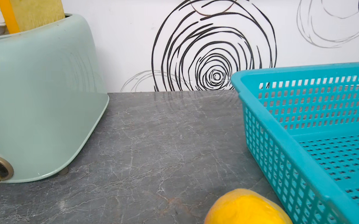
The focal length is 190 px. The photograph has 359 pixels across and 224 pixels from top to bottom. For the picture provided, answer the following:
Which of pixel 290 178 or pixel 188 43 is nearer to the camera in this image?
pixel 290 178

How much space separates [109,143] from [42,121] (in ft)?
0.365

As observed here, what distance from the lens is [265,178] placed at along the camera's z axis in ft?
0.849

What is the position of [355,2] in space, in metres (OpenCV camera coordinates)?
(0.394, -0.229, 0.452)

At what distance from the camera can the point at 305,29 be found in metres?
0.473

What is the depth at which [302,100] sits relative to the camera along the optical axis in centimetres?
31.0

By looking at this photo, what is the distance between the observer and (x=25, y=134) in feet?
0.706

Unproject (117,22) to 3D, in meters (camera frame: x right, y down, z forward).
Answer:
(-0.138, -0.184, 0.445)

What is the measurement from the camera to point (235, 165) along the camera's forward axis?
0.920ft

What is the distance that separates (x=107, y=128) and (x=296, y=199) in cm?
30.4

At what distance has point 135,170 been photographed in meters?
0.275

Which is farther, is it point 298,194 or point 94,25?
point 94,25

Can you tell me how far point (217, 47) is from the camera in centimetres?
48.3

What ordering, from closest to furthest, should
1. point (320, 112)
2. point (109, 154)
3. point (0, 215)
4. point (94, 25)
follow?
point (0, 215) → point (109, 154) → point (320, 112) → point (94, 25)

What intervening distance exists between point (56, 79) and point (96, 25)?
0.249 meters

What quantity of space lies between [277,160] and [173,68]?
1.149 ft

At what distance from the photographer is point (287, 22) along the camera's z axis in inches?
18.31

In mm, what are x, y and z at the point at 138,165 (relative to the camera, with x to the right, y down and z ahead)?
(-61, 75, 283)

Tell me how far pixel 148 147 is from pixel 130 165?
0.142 feet

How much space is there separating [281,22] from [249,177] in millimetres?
373

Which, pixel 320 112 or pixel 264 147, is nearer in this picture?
pixel 264 147

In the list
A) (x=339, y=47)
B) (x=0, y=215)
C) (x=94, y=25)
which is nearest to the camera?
(x=0, y=215)

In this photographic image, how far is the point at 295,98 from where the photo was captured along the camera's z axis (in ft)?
1.007
